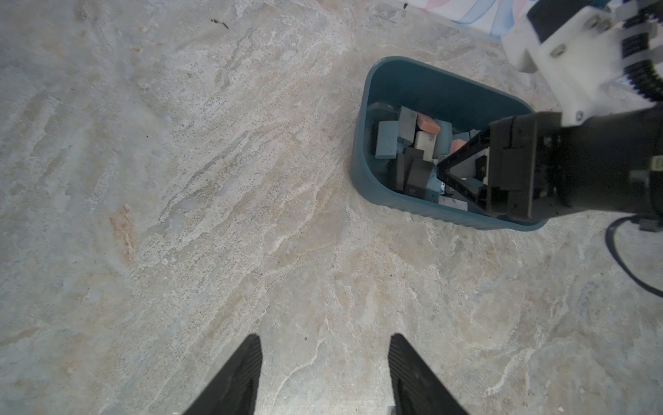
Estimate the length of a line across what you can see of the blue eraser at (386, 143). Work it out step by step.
Actual span ≈ 4.7 cm
Edges: (385, 158), (388, 120)
Apparent span = √((388 − 385)² + (158 − 120)²) = 38 px
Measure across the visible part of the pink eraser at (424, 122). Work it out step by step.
Actual span ≈ 3.2 cm
Edges: (416, 119), (440, 129)
Apparent span = √((440 − 416)² + (129 − 119)²) = 26 px
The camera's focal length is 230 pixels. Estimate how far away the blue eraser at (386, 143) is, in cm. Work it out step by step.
Depth = focal length × actual span ÷ apparent span = 230 × 4.7 ÷ 38 = 28.4 cm
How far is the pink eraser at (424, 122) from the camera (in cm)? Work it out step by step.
Depth = focal length × actual span ÷ apparent span = 230 × 3.2 ÷ 26 = 28.3 cm
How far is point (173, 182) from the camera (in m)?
0.250
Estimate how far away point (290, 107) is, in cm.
29.8
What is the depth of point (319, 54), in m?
0.324
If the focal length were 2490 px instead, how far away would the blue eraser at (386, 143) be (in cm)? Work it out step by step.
Depth = focal length × actual span ÷ apparent span = 2490 × 4.7 ÷ 38 = 308.0 cm
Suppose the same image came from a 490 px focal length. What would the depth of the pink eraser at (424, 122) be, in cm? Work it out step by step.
Depth = focal length × actual span ÷ apparent span = 490 × 3.2 ÷ 26 = 60.3 cm
